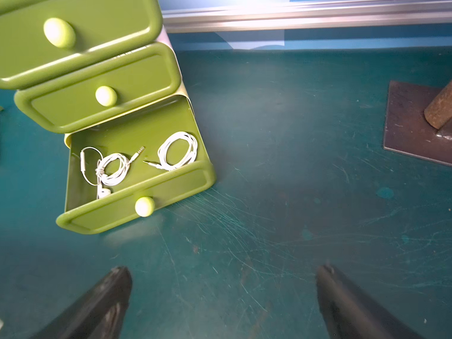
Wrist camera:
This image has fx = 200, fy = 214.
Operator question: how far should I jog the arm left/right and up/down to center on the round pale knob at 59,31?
The offset is 15.2 cm to the left and 11.1 cm up.
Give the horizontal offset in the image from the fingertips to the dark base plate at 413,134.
29.5 cm to the right.
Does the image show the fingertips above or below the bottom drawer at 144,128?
The fingertips appear below the bottom drawer at 144,128 in the image.
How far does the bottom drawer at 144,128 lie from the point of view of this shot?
The depth is 37.2 cm.
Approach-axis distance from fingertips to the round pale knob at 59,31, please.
15.8 cm ahead.
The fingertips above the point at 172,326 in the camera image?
Yes.
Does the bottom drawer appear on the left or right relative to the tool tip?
From what I can see, left.
